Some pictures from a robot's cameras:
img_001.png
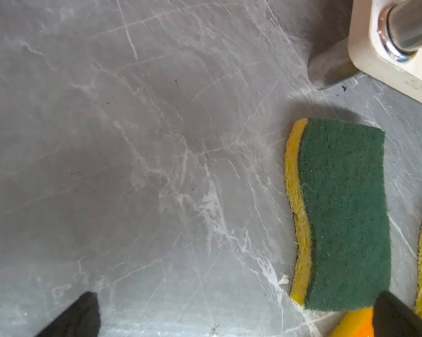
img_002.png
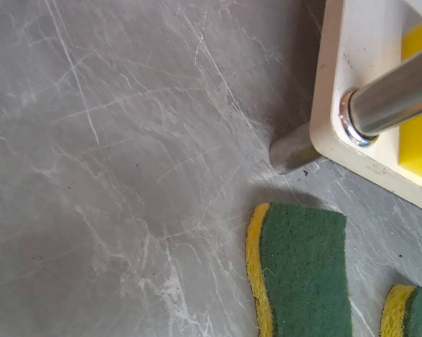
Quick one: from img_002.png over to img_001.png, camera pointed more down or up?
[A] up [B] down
[B] down
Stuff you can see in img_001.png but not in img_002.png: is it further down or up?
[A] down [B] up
[A] down
